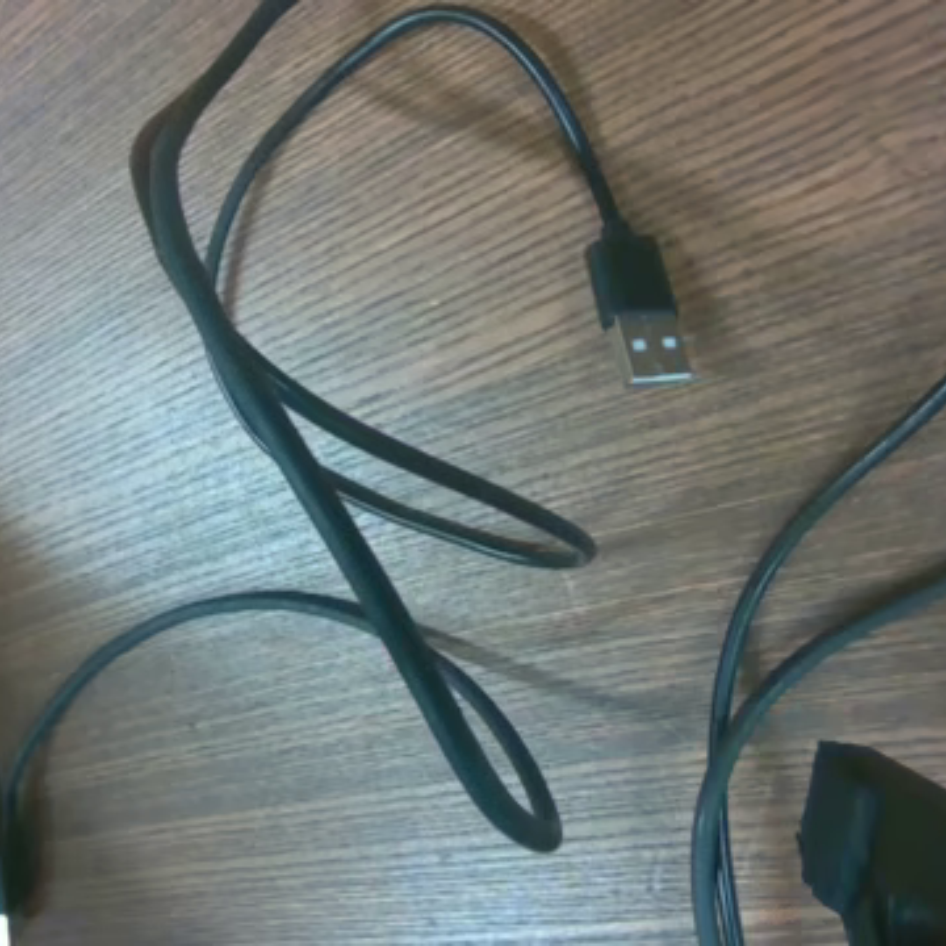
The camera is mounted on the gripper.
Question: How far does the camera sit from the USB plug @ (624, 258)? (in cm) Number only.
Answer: 15.8

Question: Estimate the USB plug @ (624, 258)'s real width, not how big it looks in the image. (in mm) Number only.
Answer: 14

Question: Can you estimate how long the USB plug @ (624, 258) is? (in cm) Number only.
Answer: 3.1

